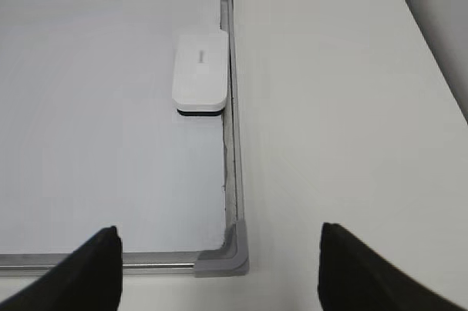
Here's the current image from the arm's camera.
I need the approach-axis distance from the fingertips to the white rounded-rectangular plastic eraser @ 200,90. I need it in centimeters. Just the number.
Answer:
34.1
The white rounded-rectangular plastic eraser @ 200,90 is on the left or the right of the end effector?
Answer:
left
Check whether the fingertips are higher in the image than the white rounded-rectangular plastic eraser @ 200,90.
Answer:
no
